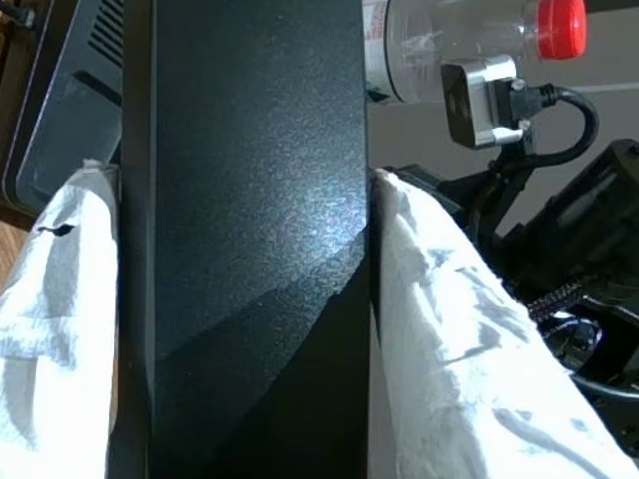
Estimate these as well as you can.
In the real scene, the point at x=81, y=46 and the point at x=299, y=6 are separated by 25 cm, point to point.
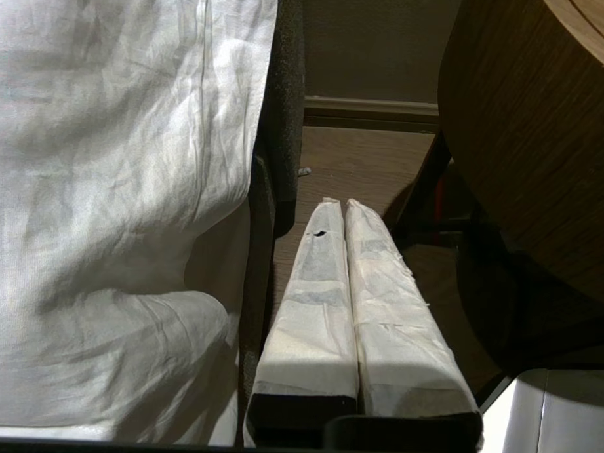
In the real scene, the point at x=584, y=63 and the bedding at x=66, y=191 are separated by 24 cm, point to point.
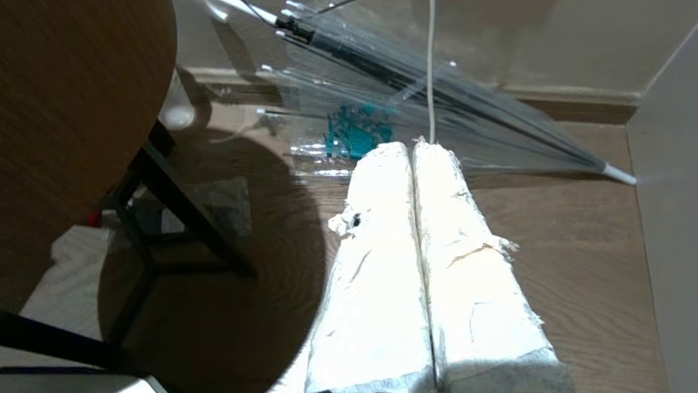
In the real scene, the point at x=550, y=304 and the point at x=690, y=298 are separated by 18 cm, point to point.
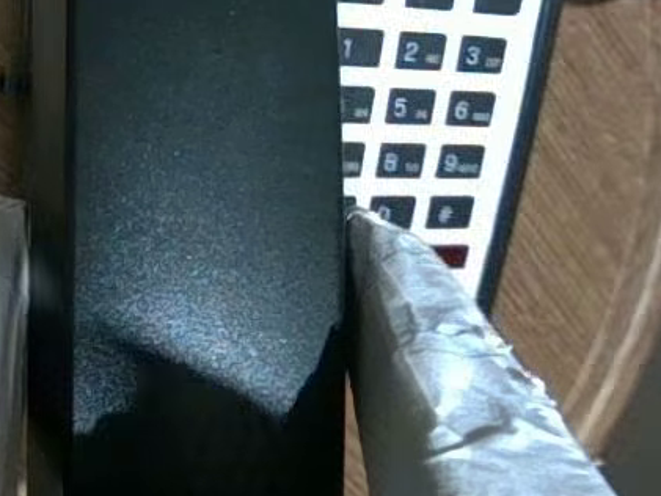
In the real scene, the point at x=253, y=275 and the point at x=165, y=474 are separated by 2 cm, point to point.
